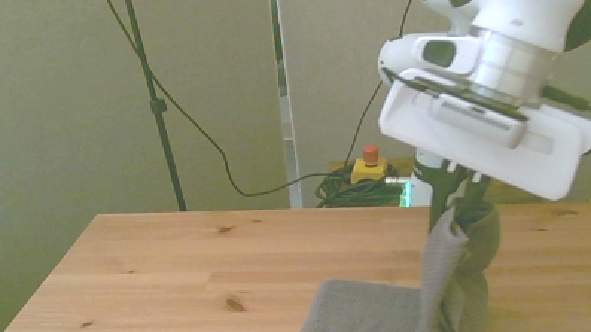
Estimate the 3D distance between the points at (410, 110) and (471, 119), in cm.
6.1
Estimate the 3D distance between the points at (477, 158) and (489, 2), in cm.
14.1
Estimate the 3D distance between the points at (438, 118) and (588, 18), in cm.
18.5
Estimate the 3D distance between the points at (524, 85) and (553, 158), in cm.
7.4
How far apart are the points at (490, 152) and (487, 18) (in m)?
0.121
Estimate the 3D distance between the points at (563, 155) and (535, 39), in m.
0.108
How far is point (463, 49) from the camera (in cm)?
52.5
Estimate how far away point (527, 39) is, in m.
0.499
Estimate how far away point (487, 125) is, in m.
0.557
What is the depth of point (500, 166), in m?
0.561
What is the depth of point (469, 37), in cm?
52.9
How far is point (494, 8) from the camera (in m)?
0.507
